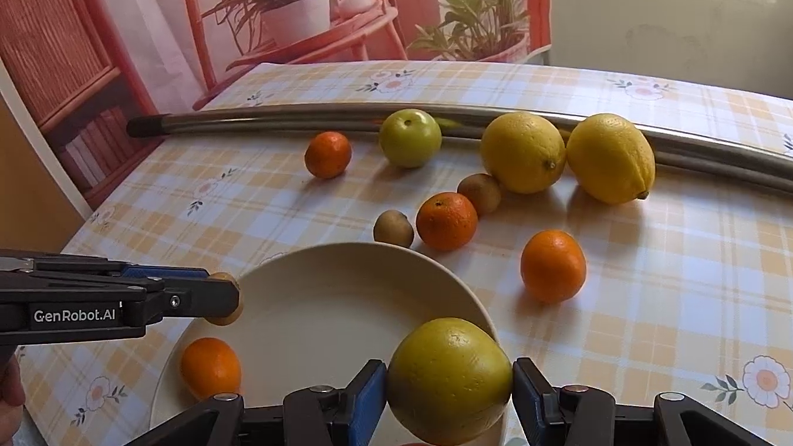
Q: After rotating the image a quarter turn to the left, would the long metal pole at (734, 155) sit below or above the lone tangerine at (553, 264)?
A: Above
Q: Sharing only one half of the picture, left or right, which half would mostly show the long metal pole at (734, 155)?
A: Right
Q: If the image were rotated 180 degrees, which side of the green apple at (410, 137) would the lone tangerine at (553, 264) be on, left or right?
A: Left
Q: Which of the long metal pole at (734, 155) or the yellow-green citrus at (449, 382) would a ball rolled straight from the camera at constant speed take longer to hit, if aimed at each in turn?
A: The long metal pole
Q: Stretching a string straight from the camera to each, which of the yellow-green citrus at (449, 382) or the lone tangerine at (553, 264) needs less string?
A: The yellow-green citrus
